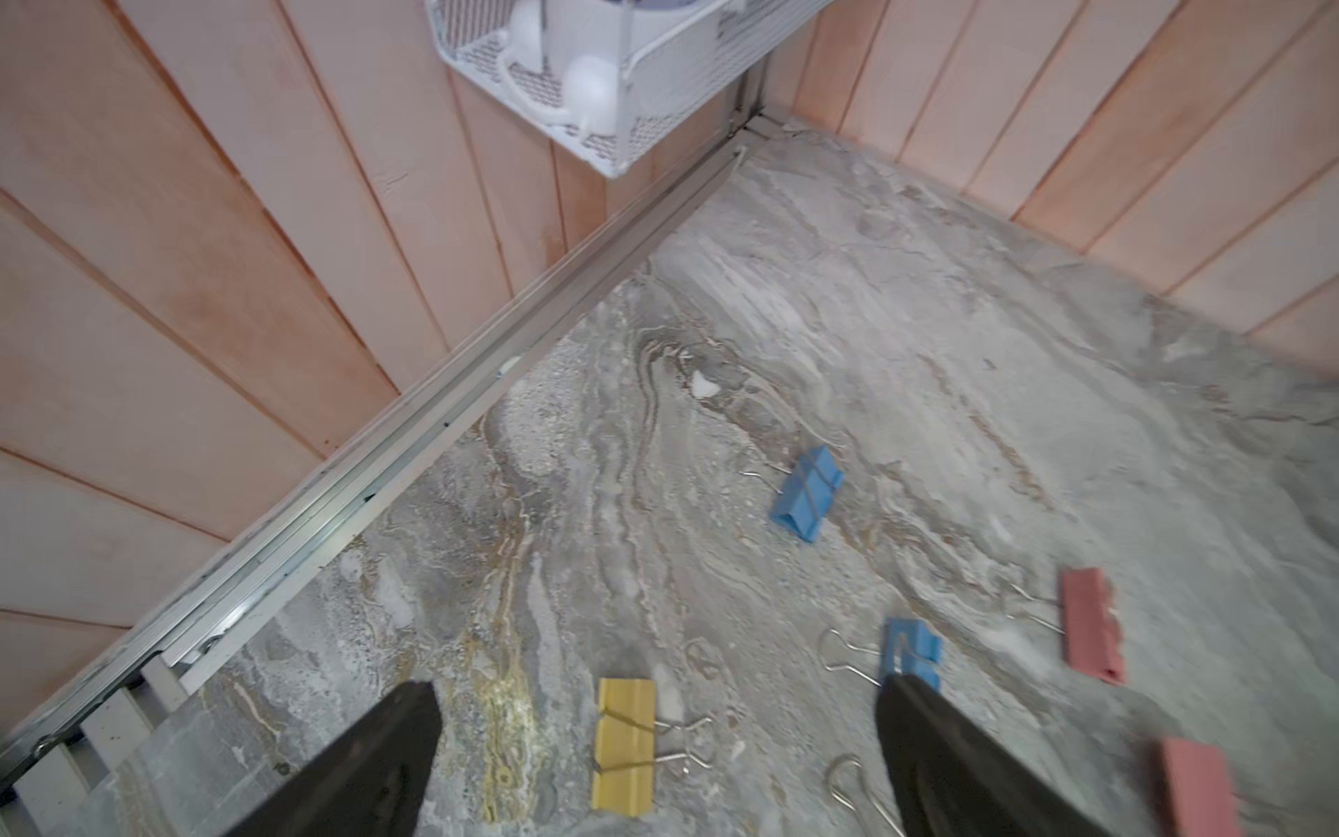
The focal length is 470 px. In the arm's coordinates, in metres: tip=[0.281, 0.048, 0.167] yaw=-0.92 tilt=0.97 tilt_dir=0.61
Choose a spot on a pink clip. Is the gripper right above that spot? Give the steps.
Pink clip: at (1095, 658)
Going straight down, the gripper lands at: (642, 697)
Gap right in the image: about 0.236 m
Gap up in the image: about 0.016 m
Image right, in the arm's axes = (cos(yaw), sin(yaw)) = (cos(-0.92), sin(-0.92)) = (0.606, -0.796)
Image up, in the arm's axes = (-sin(yaw), cos(yaw)) = (0.796, 0.606)
Move = gap right * image right + gap up * image up = 0.236 * (0.606, -0.796) + 0.016 * (0.796, 0.606) = (0.156, -0.178) m
Target = tip + move = (0.281, 0.048) + (0.156, -0.178) = (0.437, -0.130) m
Distance to move = sqrt(0.156^2 + (-0.178)^2) = 0.237 m
Lined up (within 0.02 m)? 0.237 >= 0.02, so no
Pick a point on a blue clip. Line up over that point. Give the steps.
Blue clip: at (816, 478)
Going straight down, the gripper lands at: (642, 697)
Gap right in the image: about 0.101 m
Gap up in the image: about 0.106 m
Image right, in the arm's axes = (cos(yaw), sin(yaw)) = (cos(-0.92), sin(-0.92)) = (0.606, -0.796)
Image up, in the arm's axes = (-sin(yaw), cos(yaw)) = (0.796, 0.606)
Move = gap right * image right + gap up * image up = 0.101 * (0.606, -0.796) + 0.106 * (0.796, 0.606) = (0.146, -0.016) m
Target = tip + move = (0.281, 0.048) + (0.146, -0.016) = (0.427, 0.032) m
Distance to move = sqrt(0.146^2 + (-0.016)^2) = 0.147 m
Lined up before moving (within 0.02 m)? 0.147 >= 0.02, so no
